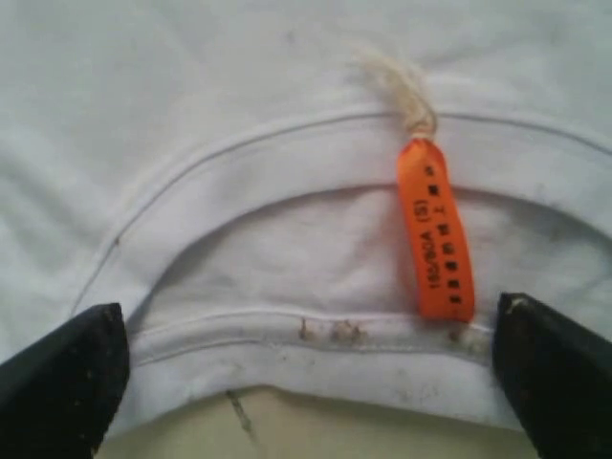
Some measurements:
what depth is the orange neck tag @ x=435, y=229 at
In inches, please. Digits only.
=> 4
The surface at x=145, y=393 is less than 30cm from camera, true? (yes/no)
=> Yes.
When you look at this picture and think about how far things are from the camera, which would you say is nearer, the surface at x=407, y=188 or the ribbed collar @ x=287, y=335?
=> surface at x=407, y=188
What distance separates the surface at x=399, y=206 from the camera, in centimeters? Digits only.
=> 12
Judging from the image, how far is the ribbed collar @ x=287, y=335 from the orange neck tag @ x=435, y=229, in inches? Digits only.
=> 2
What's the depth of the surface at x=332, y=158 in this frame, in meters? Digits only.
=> 0.12
